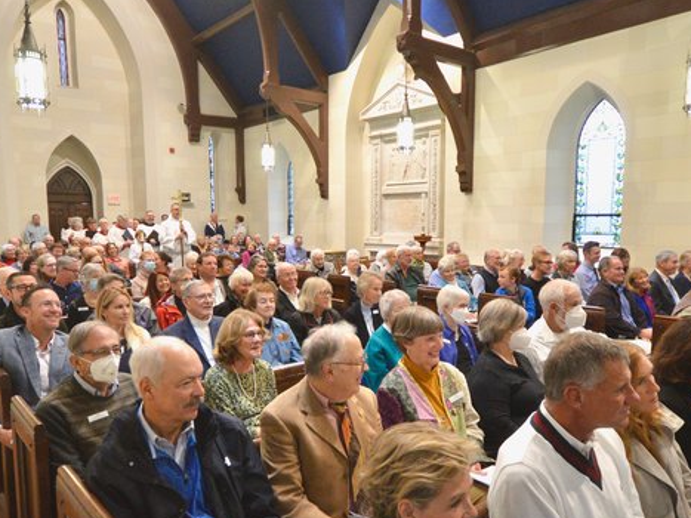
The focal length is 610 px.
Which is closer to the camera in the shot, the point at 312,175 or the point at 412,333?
the point at 412,333

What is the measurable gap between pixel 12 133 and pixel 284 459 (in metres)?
12.6

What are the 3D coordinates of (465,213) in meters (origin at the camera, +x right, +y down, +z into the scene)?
(1.84, -0.68, 9.43)

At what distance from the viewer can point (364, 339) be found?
4.65 m

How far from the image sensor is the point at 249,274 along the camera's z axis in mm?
4544

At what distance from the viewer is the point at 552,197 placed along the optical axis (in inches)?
329

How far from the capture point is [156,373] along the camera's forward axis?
1.70 metres

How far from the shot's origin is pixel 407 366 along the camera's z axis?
2561 millimetres

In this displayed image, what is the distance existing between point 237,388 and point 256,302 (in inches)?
42.7

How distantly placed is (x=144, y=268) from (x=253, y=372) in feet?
13.4

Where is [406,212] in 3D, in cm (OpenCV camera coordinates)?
(107, -80, 1085)

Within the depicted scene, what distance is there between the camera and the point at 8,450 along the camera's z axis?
2.66 m

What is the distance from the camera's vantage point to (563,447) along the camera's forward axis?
152 centimetres

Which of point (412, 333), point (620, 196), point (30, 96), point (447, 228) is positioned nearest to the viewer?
point (412, 333)

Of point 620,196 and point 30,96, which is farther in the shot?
point 620,196

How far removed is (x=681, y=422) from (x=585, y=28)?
274 inches

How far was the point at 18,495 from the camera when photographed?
94.2 inches

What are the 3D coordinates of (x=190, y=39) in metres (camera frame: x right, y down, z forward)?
(-3.40, -4.78, 13.70)

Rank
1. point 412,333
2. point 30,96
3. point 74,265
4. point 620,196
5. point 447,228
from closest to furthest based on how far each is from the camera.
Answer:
point 412,333
point 74,265
point 30,96
point 620,196
point 447,228

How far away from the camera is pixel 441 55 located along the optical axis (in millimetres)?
8638

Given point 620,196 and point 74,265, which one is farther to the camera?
point 620,196

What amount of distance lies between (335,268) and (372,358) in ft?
24.0

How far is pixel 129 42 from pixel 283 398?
1304 cm
